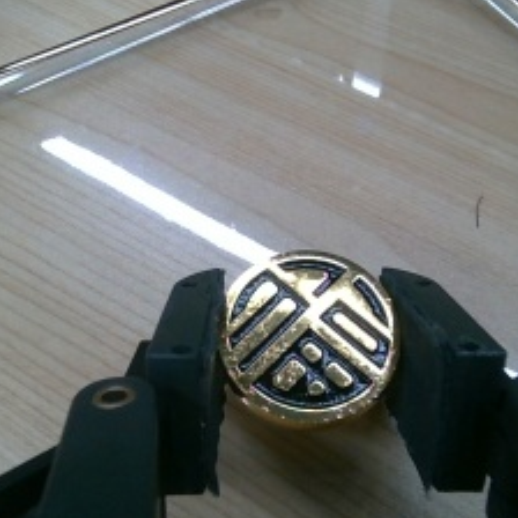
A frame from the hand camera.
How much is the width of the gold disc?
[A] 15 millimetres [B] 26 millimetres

[B] 26 millimetres

